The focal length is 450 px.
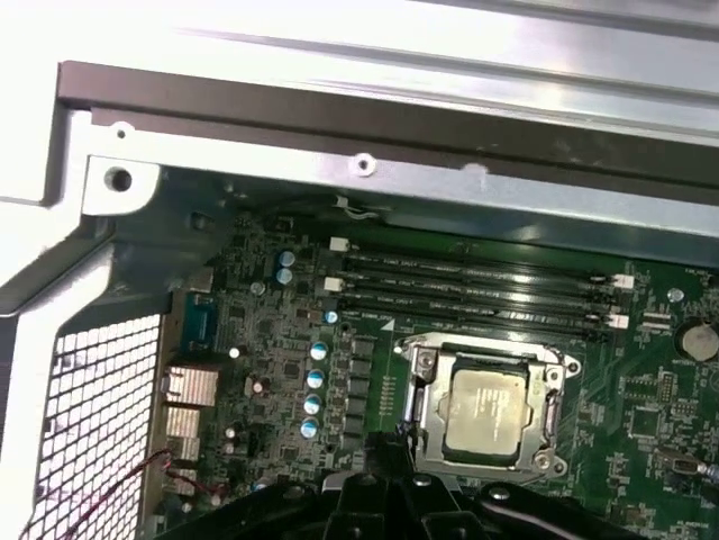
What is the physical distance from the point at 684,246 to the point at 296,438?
0.22 meters

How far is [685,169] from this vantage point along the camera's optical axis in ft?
0.30

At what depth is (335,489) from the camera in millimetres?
112

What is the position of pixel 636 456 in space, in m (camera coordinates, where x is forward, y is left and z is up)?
(0.247, -0.156, -0.101)

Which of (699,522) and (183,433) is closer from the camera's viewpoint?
(183,433)

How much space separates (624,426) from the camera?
0.809 ft

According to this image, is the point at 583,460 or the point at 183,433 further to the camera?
the point at 583,460

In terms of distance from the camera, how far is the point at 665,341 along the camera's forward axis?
247 millimetres

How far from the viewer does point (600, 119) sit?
26.6 centimetres

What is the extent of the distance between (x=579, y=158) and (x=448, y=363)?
0.16 meters

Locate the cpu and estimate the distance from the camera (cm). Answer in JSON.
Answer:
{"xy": [485, 411], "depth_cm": 23.7}

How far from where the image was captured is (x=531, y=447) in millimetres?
239

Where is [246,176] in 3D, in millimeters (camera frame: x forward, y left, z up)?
(94, 24, 21)

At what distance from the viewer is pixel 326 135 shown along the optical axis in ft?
0.30

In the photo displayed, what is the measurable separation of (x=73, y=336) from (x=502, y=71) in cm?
25.6

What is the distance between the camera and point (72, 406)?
143mm

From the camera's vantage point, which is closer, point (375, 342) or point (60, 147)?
point (60, 147)

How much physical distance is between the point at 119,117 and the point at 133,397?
135mm
